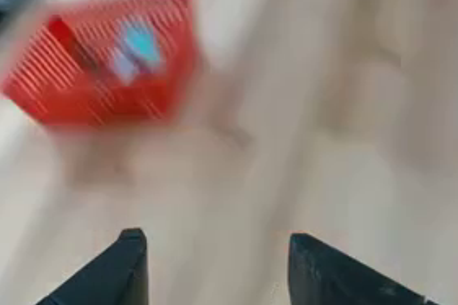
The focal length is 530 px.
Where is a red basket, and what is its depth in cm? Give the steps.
Location: (59, 103)
Endpoints: (13, 69), (196, 49)
Span in the image = sqrt((196 - 13)**2 + (69 - 49)**2) = 184 px
Physical span ~ 15.4 cm
Distance = focal length * physical span / span in the image = 530 * 15.4 / 184 = 44.4 cm
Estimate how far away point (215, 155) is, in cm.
36.5
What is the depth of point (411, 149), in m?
0.311
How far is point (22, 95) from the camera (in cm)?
41.4
